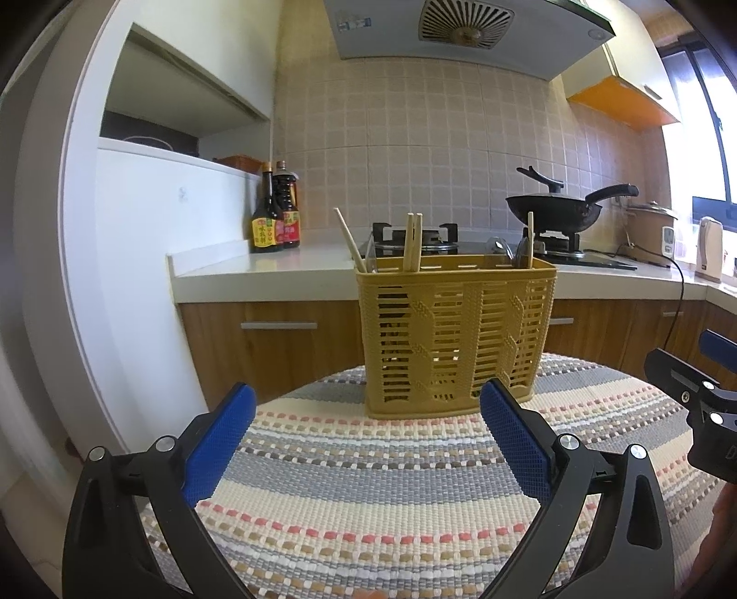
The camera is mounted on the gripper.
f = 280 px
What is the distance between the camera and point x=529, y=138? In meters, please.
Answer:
About 0.847 m.
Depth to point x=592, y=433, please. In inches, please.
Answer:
Point x=592, y=433 sits about 7.5 in away.
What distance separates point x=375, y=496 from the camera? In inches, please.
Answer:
The camera is 7.0 in from point x=375, y=496.
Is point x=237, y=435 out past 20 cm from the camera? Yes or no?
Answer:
No.
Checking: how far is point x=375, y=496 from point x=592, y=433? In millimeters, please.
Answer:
It's about 216 mm.
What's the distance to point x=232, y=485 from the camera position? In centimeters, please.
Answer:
Depth: 17.9 cm.
